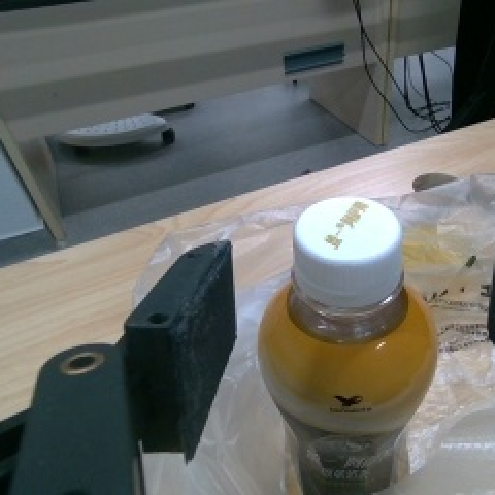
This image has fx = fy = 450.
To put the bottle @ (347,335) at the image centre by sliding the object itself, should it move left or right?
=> Left
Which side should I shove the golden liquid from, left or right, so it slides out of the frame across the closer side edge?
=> Left
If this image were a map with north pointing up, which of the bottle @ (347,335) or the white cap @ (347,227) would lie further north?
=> The white cap
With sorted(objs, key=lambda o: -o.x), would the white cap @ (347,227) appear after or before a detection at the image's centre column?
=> Before
